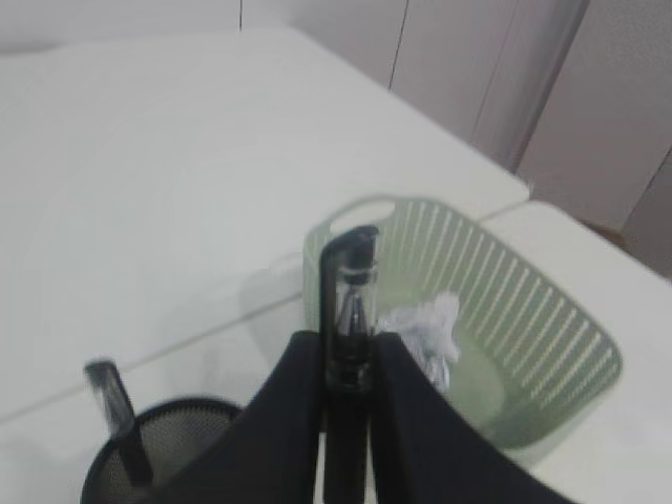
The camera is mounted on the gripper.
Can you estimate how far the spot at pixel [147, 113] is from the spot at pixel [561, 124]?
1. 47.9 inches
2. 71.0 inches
1.

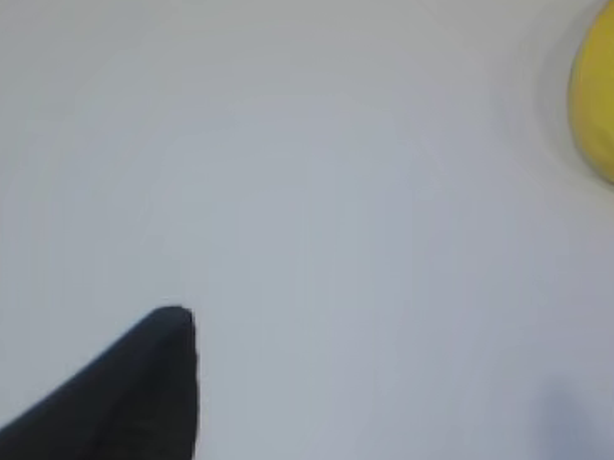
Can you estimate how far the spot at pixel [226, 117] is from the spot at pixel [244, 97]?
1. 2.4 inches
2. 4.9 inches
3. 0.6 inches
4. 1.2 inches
3.

